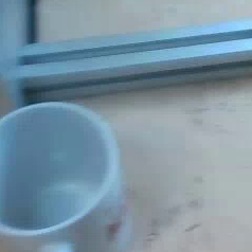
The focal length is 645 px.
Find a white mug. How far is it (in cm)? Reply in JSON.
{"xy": [47, 173], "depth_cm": 41.5}
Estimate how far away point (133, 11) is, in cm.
52.1
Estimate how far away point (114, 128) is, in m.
0.47
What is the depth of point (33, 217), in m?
0.42
